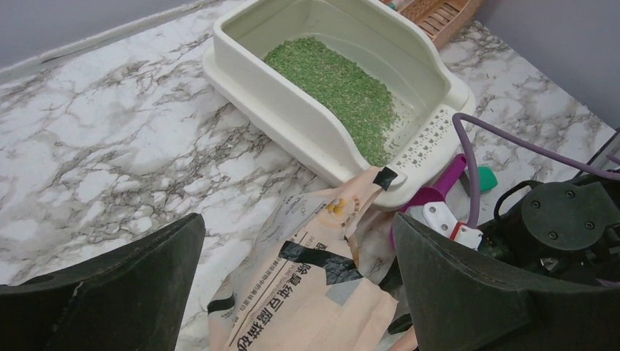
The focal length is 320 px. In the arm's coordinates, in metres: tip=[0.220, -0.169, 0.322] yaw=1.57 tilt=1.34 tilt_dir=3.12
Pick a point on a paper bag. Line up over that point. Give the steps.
Paper bag: at (295, 301)
Spot straight below the gripper: (283, 276)
Error right in the image ≈ 0.011 m
Error up in the image ≈ -0.022 m
Image right, in the arm's axes = (cos(yaw), sin(yaw)) = (cos(1.57), sin(1.57)) = (0.001, 1.000)
Image up, in the arm's axes = (-sin(yaw), cos(yaw)) = (-1.000, 0.001)
Move = error right · image right + error up · image up = 0.011 · (0.001, 1.000) + (-0.022) · (-1.000, 0.001) = (0.022, 0.011) m
Target = tip + move = (0.220, -0.169) + (0.022, 0.011) = (0.242, -0.158) m
Length of the move = √(0.022² + 0.011²) = 0.025 m
Lined up before moving (within 0.02 m)? 0.025 ≥ 0.02, so no
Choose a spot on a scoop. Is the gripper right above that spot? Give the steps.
Scoop: at (431, 194)
Spot straight below the gripper: (283, 276)
Error right in the image ≈ 0.222 m
Error up in the image ≈ 0.144 m
Image right, in the arm's axes = (cos(yaw), sin(yaw)) = (cos(1.57), sin(1.57)) = (0.001, 1.000)
Image up, in the arm's axes = (-sin(yaw), cos(yaw)) = (-1.000, 0.001)
Move = error right · image right + error up · image up = 0.222 · (0.001, 1.000) + 0.144 · (-1.000, 0.001) = (-0.144, 0.222) m
Target = tip + move = (0.220, -0.169) + (-0.144, 0.222) = (0.076, 0.053) m
Length of the move = √((-0.144)² + 0.222²) = 0.265 m
Lined up (within 0.02 m)? 0.265 ≥ 0.02, so no
